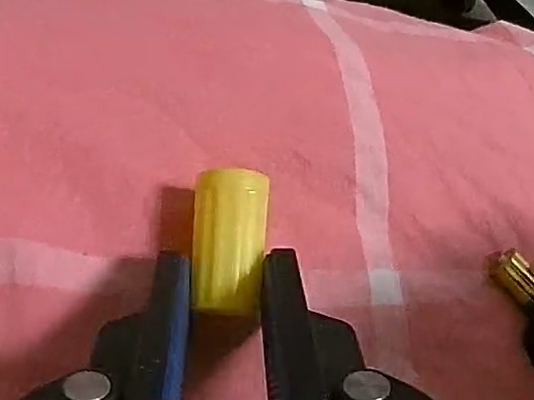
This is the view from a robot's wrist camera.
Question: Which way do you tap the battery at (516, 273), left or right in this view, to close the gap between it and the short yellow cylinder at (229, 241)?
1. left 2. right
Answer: 1

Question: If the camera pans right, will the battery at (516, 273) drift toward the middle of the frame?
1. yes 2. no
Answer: 1

